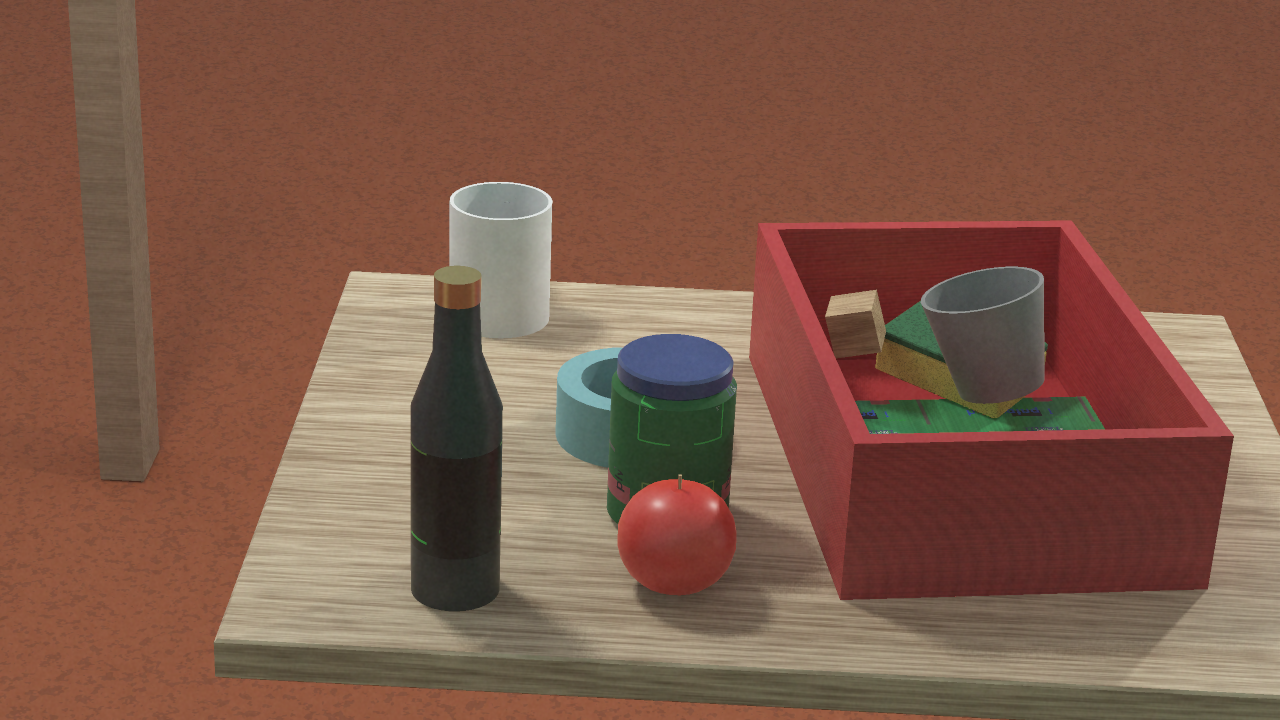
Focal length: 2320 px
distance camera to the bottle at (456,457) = 1.49 m
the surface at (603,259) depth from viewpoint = 3.91 m
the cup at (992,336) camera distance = 1.63 m
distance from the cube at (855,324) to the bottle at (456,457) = 0.38 m
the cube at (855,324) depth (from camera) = 1.73 m
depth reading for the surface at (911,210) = 4.16 m
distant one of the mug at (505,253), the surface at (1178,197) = the surface at (1178,197)
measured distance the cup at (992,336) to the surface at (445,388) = 0.40 m
